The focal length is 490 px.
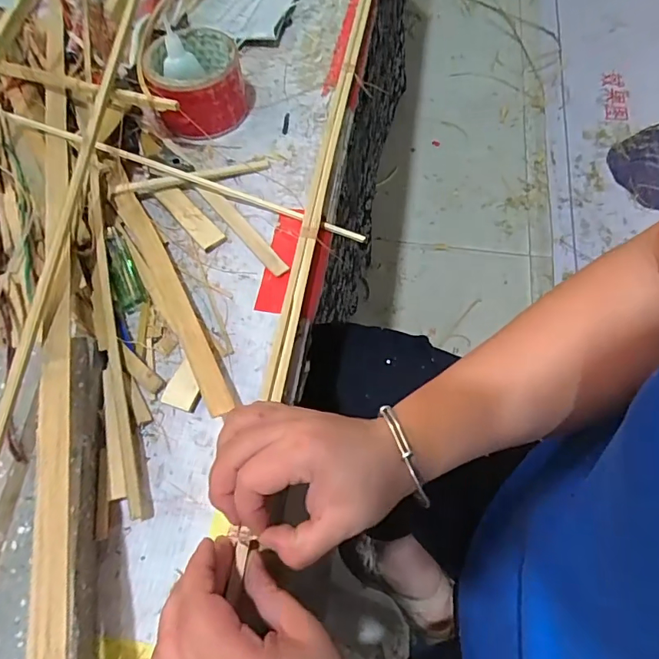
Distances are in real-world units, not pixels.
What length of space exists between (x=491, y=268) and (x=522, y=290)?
99 millimetres

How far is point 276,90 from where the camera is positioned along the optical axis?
540 mm

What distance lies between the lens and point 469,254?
1.289 metres

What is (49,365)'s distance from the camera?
1.099ft

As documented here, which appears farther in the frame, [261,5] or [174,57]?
[261,5]

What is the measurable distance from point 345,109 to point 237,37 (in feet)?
0.529

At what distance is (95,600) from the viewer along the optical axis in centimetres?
30.3

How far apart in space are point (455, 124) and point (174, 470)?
140.5cm

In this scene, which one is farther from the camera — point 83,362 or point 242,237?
point 242,237

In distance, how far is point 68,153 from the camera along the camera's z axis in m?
0.462

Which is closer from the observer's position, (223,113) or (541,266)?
(223,113)

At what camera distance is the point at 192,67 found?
19.08 inches

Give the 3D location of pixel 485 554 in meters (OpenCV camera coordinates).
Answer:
(0.111, 0.160, 0.352)

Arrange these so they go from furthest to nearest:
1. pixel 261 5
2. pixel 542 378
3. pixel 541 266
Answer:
pixel 541 266 → pixel 261 5 → pixel 542 378

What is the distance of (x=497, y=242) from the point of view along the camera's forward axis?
4.290 ft

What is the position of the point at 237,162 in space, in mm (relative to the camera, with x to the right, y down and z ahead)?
(-90, -164, 485)

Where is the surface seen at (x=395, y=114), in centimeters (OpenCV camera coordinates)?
(18.8, -61.5, 141.8)

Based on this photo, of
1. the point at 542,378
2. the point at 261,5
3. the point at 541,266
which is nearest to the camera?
the point at 542,378

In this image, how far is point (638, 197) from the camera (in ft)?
4.384

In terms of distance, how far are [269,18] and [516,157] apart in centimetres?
103.8

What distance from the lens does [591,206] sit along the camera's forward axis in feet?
4.365

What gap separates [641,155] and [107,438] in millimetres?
1581

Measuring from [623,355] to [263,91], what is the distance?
0.441 meters
